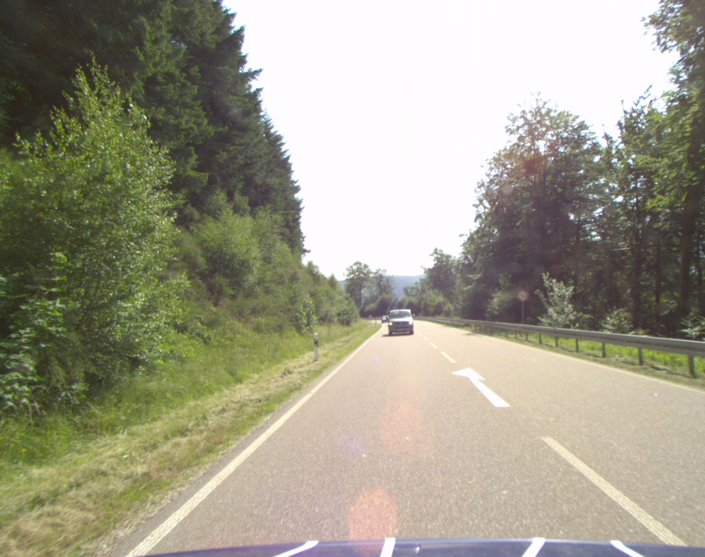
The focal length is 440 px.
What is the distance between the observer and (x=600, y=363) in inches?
454

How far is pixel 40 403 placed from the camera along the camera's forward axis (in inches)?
272

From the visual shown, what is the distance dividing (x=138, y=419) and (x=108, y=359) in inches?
50.3

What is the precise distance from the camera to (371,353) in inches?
744

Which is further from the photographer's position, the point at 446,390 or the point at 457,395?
the point at 446,390

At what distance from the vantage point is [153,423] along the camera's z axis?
25.5 feet

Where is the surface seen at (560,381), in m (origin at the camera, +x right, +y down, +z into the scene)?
(4.78, 2.34, 9.49)

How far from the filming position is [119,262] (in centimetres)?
889

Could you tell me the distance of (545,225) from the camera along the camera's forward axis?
44.3 m

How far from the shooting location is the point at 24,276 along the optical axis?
7800 mm

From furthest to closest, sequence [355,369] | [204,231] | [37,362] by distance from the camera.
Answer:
[204,231], [355,369], [37,362]

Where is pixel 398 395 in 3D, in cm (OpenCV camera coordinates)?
(100, 244, 896)

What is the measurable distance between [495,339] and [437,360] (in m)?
9.63

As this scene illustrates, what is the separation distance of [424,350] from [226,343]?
8146 millimetres

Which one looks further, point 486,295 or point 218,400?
point 486,295

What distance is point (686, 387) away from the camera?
790 cm

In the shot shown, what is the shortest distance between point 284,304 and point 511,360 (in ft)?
60.2

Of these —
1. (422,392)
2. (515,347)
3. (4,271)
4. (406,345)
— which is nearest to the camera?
(4,271)

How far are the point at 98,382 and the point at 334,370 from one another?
650cm

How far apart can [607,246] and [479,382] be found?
4598 cm

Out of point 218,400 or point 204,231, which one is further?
point 204,231

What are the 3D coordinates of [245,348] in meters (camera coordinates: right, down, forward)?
(-4.03, 2.75, 17.30)

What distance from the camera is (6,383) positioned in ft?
21.8
